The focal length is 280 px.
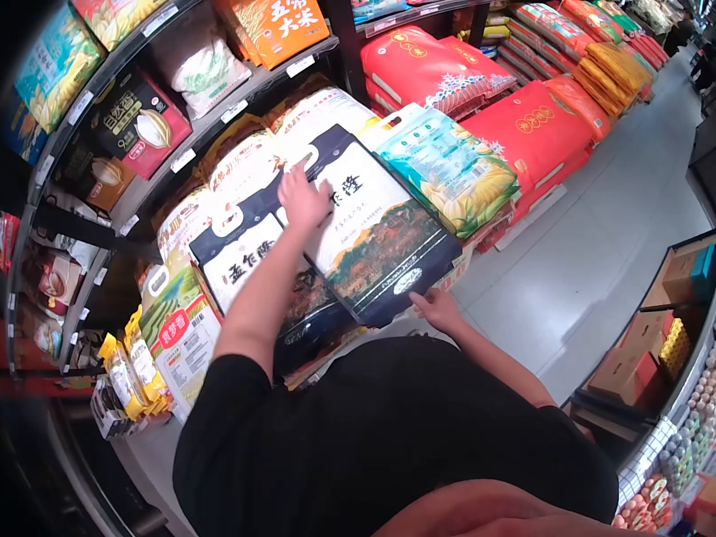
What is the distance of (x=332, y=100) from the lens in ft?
3.370

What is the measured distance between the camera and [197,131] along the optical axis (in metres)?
0.751

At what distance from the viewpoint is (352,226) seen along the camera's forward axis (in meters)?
0.611

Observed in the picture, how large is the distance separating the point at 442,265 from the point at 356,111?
801 mm

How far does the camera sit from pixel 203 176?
1077mm

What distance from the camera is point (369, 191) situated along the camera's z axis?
607 millimetres

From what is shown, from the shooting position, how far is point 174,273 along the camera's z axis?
0.649m

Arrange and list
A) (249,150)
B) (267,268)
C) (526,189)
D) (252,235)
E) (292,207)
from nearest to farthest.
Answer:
(267,268) < (292,207) < (252,235) < (526,189) < (249,150)

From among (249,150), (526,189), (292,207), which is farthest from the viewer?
(249,150)

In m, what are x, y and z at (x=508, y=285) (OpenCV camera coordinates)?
(0.917, 0.105, 1.511)

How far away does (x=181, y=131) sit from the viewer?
703 millimetres

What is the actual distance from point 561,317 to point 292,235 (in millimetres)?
1696

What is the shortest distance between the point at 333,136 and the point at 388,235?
30.8 centimetres

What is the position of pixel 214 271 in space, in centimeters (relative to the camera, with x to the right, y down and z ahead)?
(-38.5, 0.8, 66.7)

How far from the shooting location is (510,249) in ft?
4.928

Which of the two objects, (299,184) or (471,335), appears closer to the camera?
(471,335)

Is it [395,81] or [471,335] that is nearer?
[471,335]

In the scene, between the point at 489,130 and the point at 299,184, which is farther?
the point at 489,130

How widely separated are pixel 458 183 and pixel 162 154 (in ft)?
3.128

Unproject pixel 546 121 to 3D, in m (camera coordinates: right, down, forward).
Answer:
(0.715, -0.589, 0.776)

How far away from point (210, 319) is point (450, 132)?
794 millimetres

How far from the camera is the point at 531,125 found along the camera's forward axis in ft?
2.528

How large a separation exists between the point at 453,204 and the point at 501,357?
37.3 cm
